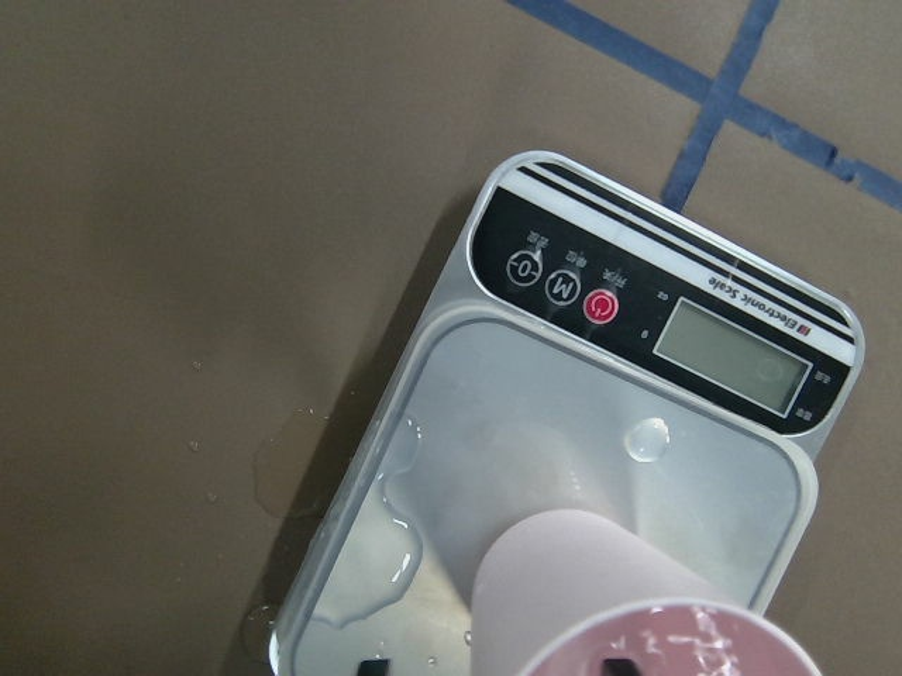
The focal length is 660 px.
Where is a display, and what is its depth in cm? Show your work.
Position in the image: (699, 341)
Edge pixels: (666, 324), (796, 389)
Size in pixels = √((796 - 666)² + (389 - 324)²) = 145 px
Physical size ≈ 5.3 cm
Depth = focal length · physical size / size in pixels = 660 · 5.3 / 145 = 24.1 cm
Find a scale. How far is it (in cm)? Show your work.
Position in the image: (609, 362)
Edge pixels: (383, 397), (776, 586)
Size in pixels = √((776 - 383)² + (586 - 397)²) = 436 px
Physical size ≈ 14.6 cm
Depth = focal length · physical size / size in pixels = 660 · 14.6 / 436 = 22.1 cm
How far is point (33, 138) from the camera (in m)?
0.221
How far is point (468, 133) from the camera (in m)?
0.232
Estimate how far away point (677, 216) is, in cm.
22.2
